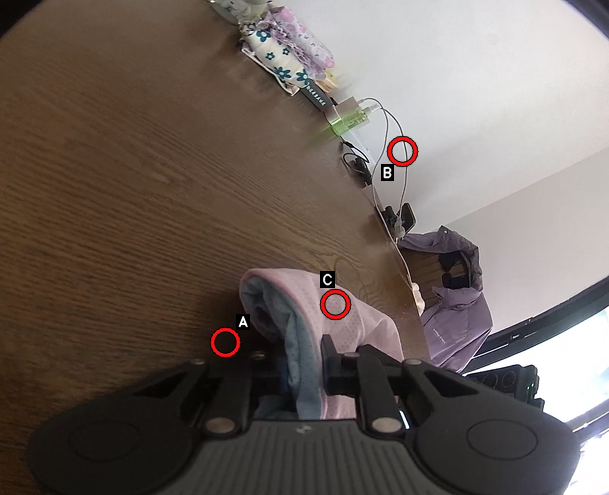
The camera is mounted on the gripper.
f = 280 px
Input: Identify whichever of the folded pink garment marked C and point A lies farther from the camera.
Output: the folded pink garment marked C
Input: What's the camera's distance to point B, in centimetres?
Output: 85.7 cm
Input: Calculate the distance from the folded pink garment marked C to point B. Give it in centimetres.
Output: 88.0 cm
